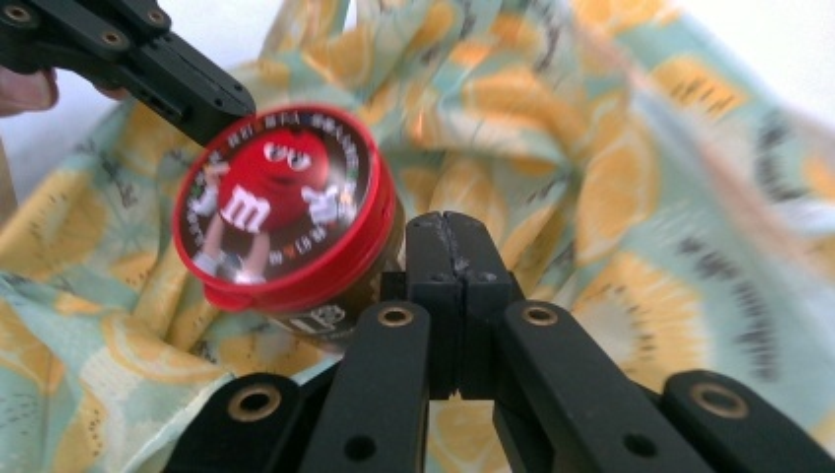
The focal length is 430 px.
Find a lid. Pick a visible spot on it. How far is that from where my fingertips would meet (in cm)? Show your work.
Where the fingertips would meet: at (450, 261), depth ≈ 11.2 cm
Lid: at (286, 211), depth ≈ 11.2 cm
Forward = object depth − fingertip depth = 11.2 − 11.2 = 0.0 cm
Right of the fingertips ≈ -4.3 cm
Down from the fingertips ≈ -1.3 cm
Total distance = √(forward² + right² + down²) = √(0.0² + (-4.3)² + (-1.3)²) = 4.5 cm
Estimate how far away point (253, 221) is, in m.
0.112
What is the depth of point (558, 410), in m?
0.053
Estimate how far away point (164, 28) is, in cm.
15.2
